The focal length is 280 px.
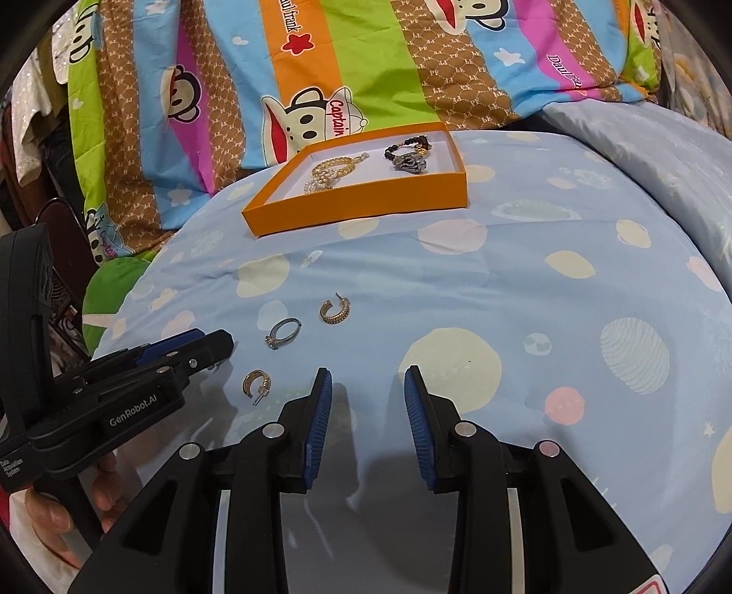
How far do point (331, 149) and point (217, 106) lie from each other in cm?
42.9

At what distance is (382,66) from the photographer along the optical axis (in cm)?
39.9

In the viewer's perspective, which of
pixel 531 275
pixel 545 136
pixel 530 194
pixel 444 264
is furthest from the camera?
pixel 545 136

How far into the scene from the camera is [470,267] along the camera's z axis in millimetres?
167

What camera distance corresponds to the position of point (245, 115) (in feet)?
1.575

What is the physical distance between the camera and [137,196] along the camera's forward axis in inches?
18.82

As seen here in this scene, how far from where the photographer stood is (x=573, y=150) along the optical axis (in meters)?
0.257

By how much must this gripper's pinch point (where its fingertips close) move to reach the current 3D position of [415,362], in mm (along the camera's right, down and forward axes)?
(22, -10, 7)

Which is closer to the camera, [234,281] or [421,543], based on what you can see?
[421,543]

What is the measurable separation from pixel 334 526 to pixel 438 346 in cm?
9.9

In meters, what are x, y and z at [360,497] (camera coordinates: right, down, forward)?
(-0.003, 0.079, 0.099)

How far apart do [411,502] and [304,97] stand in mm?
627

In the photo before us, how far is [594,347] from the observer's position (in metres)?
0.108

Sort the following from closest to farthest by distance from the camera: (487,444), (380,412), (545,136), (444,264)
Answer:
(487,444) → (380,412) → (444,264) → (545,136)

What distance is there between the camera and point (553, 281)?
0.142m

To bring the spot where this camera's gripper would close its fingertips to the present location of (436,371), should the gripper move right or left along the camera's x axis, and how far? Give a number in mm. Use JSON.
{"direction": "right", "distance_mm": 31}

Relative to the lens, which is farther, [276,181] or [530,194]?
[276,181]

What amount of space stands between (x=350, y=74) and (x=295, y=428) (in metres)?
0.602

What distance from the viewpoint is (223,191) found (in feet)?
1.534

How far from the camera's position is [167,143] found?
471 millimetres

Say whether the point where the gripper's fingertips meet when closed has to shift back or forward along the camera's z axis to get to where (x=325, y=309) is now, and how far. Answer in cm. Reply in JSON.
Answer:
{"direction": "forward", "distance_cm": 4.7}

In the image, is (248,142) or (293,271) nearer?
(293,271)

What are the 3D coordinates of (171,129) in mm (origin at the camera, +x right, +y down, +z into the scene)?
(-493, -448, 476)

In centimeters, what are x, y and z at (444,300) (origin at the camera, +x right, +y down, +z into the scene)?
(4.4, -0.4, 15.6)

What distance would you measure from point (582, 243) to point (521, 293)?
7.4 cm

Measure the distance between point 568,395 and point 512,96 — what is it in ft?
1.612

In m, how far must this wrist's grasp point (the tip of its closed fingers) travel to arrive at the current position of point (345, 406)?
0.016
